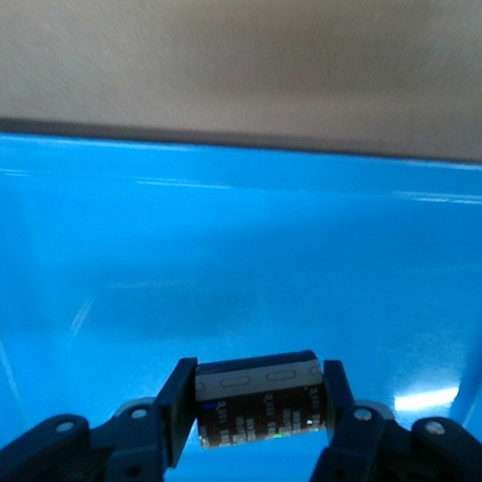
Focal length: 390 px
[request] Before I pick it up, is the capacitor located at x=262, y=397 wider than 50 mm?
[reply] Nope.
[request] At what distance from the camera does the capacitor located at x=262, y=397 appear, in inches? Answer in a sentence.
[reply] Seen from the camera, the capacitor located at x=262, y=397 lies at a depth of 5.4 in.
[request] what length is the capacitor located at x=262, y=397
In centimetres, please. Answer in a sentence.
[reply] The maximum extent of the capacitor located at x=262, y=397 is roughly 4.6 cm.
